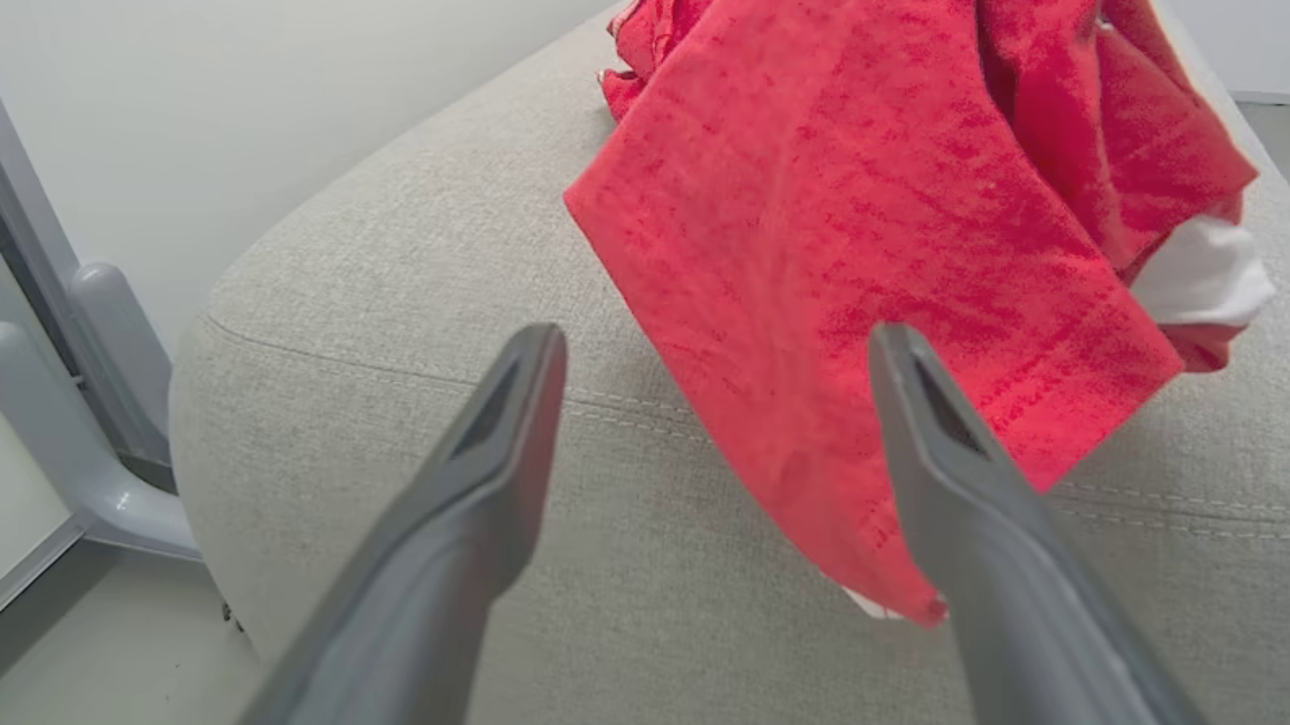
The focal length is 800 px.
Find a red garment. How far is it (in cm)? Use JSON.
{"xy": [917, 148], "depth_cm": 15.4}
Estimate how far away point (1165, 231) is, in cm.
16.3
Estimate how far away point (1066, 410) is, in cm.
14.6
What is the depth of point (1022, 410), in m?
0.148
